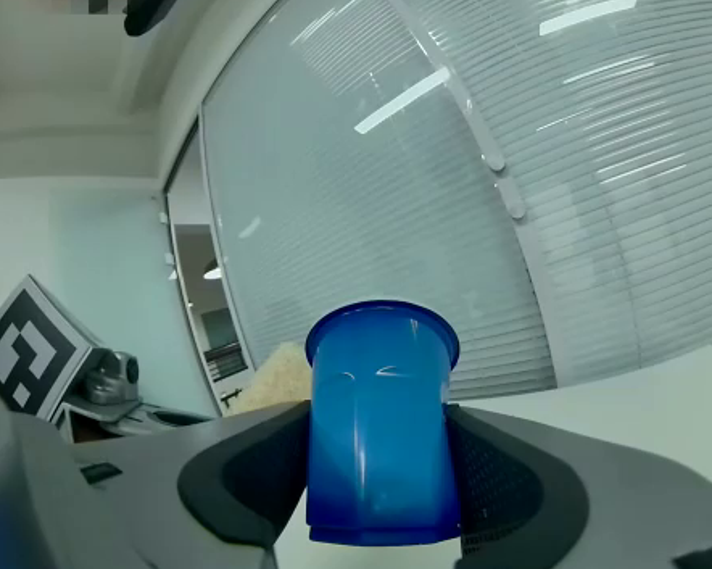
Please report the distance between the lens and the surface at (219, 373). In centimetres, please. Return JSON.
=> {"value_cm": 196}
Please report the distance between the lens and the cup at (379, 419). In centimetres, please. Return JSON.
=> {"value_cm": 8}
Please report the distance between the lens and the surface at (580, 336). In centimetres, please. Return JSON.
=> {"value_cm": 32}
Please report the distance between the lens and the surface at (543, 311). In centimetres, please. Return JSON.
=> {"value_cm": 35}
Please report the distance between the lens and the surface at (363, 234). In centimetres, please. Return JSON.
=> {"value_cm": 57}
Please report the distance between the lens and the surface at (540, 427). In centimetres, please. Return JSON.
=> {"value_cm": 6}
